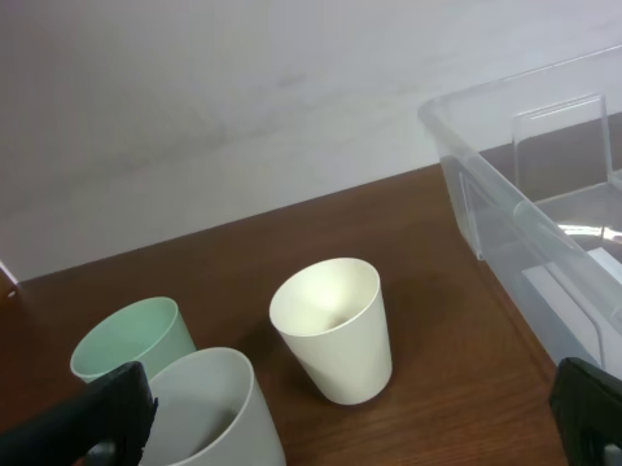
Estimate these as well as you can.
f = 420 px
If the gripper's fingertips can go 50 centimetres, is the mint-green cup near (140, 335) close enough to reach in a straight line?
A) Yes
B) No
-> A
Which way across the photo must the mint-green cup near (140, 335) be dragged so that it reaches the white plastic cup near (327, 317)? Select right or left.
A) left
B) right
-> B
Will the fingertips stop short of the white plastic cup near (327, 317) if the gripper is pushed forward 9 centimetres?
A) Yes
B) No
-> A
